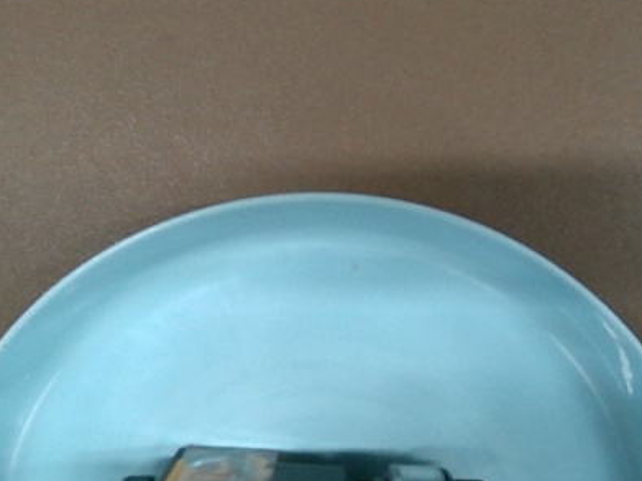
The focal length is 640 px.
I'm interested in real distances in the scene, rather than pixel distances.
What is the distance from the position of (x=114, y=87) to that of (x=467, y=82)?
8.5 centimetres

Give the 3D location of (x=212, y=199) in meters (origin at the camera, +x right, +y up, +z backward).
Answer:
(-0.026, 0.010, -0.158)

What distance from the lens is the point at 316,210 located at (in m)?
0.141

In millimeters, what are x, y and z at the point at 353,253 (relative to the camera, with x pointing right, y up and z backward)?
(8, -3, -146)

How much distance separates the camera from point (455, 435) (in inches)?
5.96

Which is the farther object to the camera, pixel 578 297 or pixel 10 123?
pixel 10 123

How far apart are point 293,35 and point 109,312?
0.078 meters

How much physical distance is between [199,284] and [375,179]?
0.161 feet

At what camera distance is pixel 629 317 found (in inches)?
6.15

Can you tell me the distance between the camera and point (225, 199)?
0.158m

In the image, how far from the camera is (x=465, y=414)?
0.495 feet

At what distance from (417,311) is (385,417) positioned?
28mm

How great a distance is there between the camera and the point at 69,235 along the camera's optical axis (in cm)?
16.0

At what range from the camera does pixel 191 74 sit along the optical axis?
0.156 meters

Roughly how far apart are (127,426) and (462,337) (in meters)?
0.084

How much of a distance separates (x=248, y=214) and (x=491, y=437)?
79 mm

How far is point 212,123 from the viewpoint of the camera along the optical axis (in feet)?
0.515

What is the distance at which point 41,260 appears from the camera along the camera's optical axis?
160 millimetres

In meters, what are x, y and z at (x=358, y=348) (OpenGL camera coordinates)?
(0.009, -0.026, -0.151)
